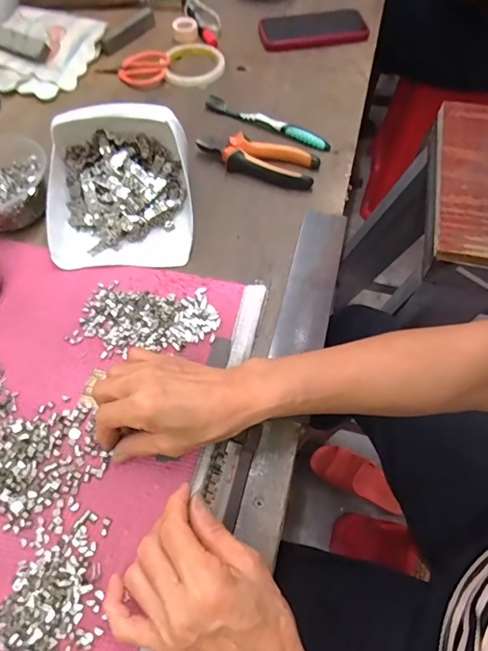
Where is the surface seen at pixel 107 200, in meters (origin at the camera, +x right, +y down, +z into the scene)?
(-0.151, -0.139, 0.490)

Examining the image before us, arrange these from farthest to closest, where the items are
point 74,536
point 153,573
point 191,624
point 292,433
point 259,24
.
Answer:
point 259,24
point 292,433
point 74,536
point 153,573
point 191,624

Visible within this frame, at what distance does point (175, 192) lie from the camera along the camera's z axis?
0.51 metres

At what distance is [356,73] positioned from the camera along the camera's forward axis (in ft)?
2.14

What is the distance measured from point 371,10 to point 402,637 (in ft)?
2.94

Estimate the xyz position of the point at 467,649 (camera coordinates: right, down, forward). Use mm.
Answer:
(185, 268, 366)

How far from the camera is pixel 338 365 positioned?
34.2 cm

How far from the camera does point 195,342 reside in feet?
1.38

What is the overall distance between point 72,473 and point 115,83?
0.57 metres

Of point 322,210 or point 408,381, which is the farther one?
point 322,210

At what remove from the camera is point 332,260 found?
47.8 cm

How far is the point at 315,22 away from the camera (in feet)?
2.42

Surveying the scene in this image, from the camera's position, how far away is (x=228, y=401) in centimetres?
32.5

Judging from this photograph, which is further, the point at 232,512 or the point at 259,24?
the point at 259,24

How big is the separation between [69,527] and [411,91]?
1.28 meters

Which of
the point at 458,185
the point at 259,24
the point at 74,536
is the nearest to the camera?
the point at 74,536

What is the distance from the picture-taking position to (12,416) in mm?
387

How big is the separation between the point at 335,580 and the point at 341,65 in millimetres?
709

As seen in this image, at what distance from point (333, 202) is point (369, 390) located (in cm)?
27.3

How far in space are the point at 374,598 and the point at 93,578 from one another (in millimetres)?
362

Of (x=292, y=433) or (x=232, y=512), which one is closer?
(x=232, y=512)

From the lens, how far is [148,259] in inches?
18.98

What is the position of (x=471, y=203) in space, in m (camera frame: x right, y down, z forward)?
(0.291, -0.156, 0.565)
